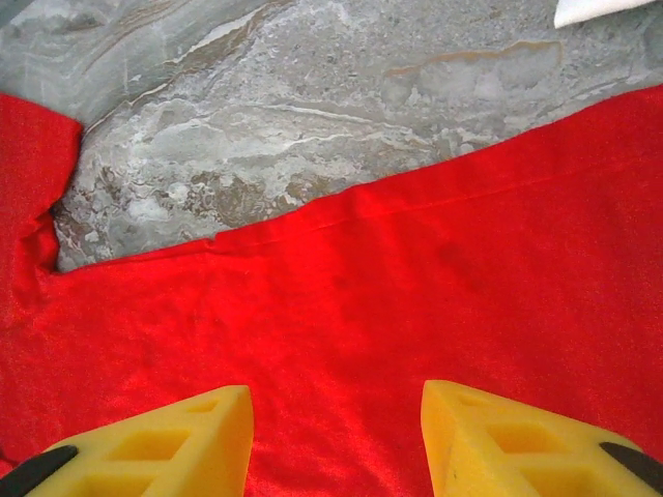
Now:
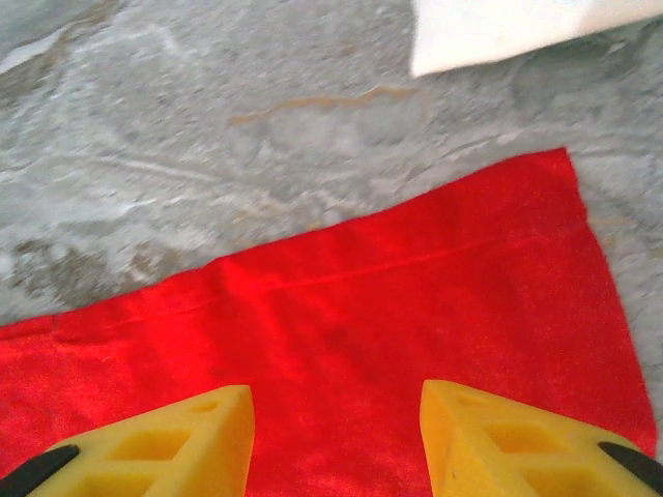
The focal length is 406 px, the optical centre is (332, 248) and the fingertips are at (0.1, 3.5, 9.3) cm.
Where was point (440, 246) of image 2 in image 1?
[548, 171]
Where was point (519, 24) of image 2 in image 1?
out of view
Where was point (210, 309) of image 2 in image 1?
[342, 228]
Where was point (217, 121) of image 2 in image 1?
[375, 74]
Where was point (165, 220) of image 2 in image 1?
[319, 154]
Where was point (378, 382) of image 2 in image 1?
[483, 292]
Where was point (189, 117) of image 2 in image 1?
[351, 71]
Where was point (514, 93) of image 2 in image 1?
[646, 41]
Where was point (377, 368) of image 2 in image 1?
[483, 279]
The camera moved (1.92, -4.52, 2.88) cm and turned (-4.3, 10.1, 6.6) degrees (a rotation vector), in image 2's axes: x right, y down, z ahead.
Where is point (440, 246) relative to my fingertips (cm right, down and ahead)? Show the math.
Same point in image 1: (548, 171)
Lens distortion: small
With the camera's turn undone = (548, 171) rotated by (4.3, -10.1, -6.6) degrees = (455, 126)
Shift in y = 126 - 246 = -120 px
Pixels from centre = 126 - 248 = -122 px
Depth = (focal length * move down - pixels from centre * move ahead) / shift = (406 * (-4.52) - (-122) * 2.88) / (-120) = (-1835.12 - (-351.36)) / (-120) = -1483.76 / (-120) = 12.4 cm
Right of the camera = (x - centre x) * depth / focal length = (440 - 332) * 12.4 / 406 = 3.3 cm
Down from the camera = (y - centre y) * depth / focal length = (246 - 248) * 12.4 / 406 = -0.1 cm
Offset = (right, down, depth) - fingertips = (3.3, -0.1, 12.4) - (0.1, 3.5, 9.3) = (3.2, -3.6, 3.1) cm
Is that point where the fingertips would close? no
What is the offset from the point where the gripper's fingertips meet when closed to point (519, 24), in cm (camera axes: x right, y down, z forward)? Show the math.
Same point in image 1: out of view, so can't triangulate
Depth ~ 9.6 cm
Right of the camera = (x - centre x) * depth / focal length = (519 - 332) * 9.6 / 406 = 4.4 cm
Down from the camera = (y - centre y) * depth / focal length = (24 - 248) * 9.6 / 406 = -5.3 cm
Offset = (right, down, depth) - fingertips = (4.4, -5.3, 9.6) - (0.1, 3.5, 9.3) = (4.3, -8.8, 0.3) cm
Is that point where the fingertips would close? no
